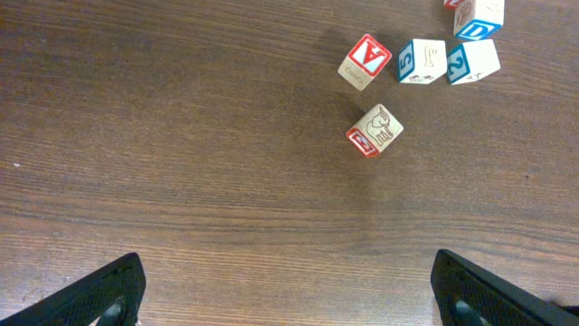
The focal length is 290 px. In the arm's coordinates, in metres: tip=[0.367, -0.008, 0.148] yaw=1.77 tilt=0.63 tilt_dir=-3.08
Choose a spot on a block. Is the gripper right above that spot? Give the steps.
Block: at (368, 57)
Spot straight below the gripper: (269, 233)
Offset right in the image ~ 0.080 m
Offset up in the image ~ 0.148 m
Image right, in the arm's axes = (cos(yaw), sin(yaw)) = (cos(1.77), sin(1.77)) = (-0.198, 0.980)
Image up, in the arm's axes = (-sin(yaw), cos(yaw)) = (-0.980, -0.198)
Move = offset right * image right + offset up * image up = 0.080 * (-0.198, 0.980) + 0.148 * (-0.980, -0.198) = (-0.161, 0.049) m
Goal = tip + move = (0.367, -0.008) + (-0.161, 0.049) = (0.206, 0.041) m
Distance to move = sqrt((-0.161)**2 + 0.049**2) = 0.168 m
Lined up (within 0.02 m)? 0.168 >= 0.02, so no
